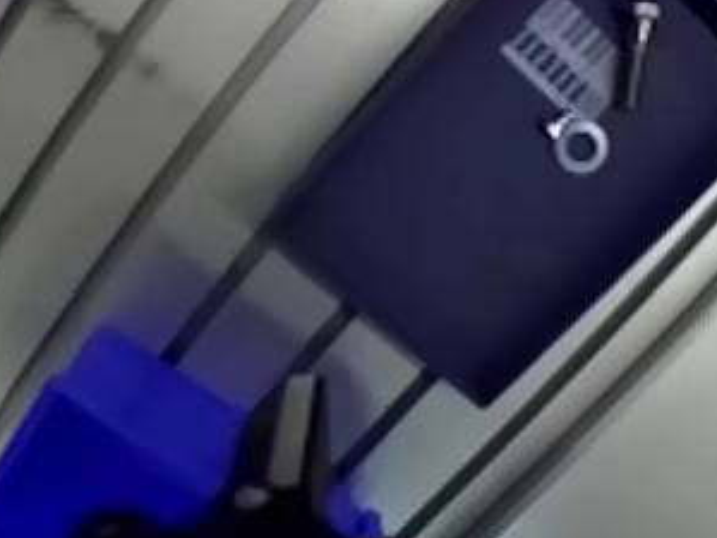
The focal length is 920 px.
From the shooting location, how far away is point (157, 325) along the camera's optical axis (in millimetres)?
419

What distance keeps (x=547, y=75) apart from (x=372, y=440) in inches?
7.53

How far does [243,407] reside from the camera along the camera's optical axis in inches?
17.02

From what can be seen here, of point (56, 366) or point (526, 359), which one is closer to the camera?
point (526, 359)

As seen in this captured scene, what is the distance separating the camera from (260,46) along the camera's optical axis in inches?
15.08

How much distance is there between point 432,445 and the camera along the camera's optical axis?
1.441ft

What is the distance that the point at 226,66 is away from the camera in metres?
0.379

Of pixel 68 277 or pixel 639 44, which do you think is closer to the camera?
pixel 639 44

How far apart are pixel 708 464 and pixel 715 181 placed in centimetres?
15.2

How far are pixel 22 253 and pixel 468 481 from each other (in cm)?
24.2

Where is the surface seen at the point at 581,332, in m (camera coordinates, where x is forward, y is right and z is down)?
(0.416, 0.103, 0.029)

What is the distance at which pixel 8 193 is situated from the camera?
39.8cm

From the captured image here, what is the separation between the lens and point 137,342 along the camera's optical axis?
0.421 meters

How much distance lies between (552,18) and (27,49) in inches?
8.83

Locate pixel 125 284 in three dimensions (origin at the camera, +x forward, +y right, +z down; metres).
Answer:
(0.412, -0.106, 0.007)

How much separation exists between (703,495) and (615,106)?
205 mm

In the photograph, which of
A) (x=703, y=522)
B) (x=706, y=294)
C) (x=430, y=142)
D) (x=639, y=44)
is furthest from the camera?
(x=703, y=522)

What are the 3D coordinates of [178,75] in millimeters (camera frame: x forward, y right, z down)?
(380, -76, -82)

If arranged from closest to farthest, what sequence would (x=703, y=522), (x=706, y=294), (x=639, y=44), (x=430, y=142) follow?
1. (x=639, y=44)
2. (x=430, y=142)
3. (x=706, y=294)
4. (x=703, y=522)

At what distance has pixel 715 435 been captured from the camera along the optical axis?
0.424 m

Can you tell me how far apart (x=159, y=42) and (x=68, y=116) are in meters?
0.055

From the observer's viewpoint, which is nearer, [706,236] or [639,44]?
[639,44]

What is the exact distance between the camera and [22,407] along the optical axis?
43.8 centimetres
